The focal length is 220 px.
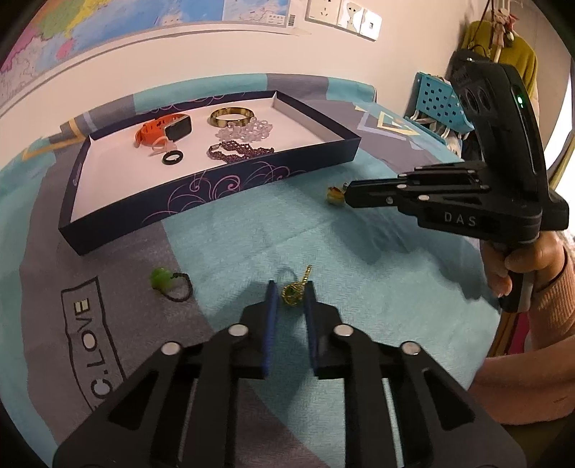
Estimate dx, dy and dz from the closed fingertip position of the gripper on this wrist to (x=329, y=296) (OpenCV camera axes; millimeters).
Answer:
(26, 5, 2)

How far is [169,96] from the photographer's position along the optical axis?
27.3 centimetres

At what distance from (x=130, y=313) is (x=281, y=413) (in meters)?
0.10

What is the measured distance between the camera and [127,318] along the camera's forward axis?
3.88 inches

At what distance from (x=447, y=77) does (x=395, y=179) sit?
4.021 ft

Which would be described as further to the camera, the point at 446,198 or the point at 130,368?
the point at 446,198

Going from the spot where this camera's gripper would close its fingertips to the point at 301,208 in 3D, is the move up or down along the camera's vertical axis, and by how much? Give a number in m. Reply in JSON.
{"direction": "up", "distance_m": 0.054}

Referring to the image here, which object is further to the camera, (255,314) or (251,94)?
(251,94)

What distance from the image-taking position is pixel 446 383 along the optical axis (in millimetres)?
44

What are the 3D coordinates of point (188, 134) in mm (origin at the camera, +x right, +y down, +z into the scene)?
(-124, -120, 232)

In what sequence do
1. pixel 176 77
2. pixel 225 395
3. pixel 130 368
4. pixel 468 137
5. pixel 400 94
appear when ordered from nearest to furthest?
pixel 225 395
pixel 130 368
pixel 176 77
pixel 400 94
pixel 468 137

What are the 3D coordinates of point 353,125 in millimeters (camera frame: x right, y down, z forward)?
(106, -174, 321)

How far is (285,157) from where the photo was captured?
7.06 inches

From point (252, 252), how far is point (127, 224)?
9.6cm

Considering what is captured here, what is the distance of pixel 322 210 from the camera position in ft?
0.59

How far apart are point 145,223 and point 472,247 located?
1.041 feet

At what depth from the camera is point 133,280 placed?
0.376 feet

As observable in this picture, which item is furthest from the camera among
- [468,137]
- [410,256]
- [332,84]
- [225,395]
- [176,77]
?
[468,137]

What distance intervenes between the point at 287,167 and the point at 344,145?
0.234 feet

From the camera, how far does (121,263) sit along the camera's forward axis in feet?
0.39

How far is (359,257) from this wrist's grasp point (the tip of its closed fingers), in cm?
6.0

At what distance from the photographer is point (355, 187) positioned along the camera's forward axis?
0.17 m

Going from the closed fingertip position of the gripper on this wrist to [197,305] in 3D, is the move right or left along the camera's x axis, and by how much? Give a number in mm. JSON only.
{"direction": "left", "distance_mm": 52}

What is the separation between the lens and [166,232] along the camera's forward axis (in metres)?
0.14

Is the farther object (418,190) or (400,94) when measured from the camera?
(400,94)

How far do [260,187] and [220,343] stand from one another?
14.1 centimetres

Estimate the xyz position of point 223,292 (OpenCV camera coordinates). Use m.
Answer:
(-0.039, 0.036, 0.123)
